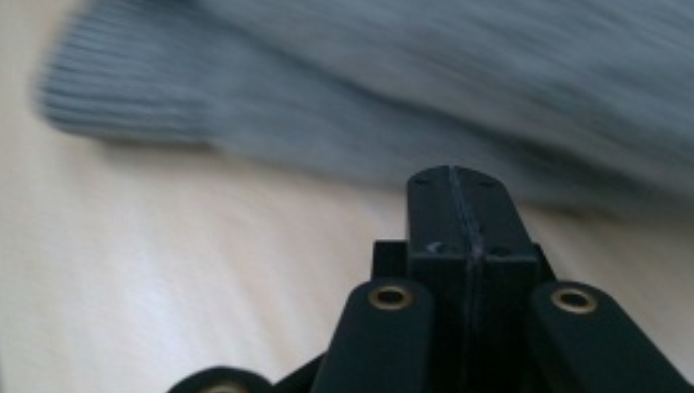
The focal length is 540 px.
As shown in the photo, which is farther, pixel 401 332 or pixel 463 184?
pixel 463 184

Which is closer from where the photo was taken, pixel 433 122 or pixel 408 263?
pixel 408 263

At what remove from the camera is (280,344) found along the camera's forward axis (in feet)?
0.464

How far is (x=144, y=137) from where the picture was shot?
0.180 m

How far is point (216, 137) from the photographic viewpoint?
0.572 ft

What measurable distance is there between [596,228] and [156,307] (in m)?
0.121

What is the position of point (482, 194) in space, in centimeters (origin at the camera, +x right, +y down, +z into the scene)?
(2.4, 0.0, 9.3)

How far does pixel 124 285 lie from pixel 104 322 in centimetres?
1.1

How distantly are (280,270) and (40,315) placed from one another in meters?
0.068

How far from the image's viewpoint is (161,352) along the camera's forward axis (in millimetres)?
147

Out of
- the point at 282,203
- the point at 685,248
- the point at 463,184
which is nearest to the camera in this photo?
the point at 463,184

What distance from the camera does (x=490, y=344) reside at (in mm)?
77

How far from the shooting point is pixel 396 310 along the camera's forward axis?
0.226 feet

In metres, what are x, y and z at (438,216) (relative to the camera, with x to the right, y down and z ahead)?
(0.015, 0.003, 0.087)

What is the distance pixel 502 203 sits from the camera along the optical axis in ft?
0.293

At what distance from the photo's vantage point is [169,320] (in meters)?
0.151

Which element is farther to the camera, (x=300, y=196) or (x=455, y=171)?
(x=300, y=196)

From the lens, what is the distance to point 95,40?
7.23 inches

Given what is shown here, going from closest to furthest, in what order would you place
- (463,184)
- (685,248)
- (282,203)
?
(463,184), (685,248), (282,203)

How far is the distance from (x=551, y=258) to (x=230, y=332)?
87 millimetres

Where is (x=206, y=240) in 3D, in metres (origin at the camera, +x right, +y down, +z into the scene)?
(-0.040, 0.013, 0.161)
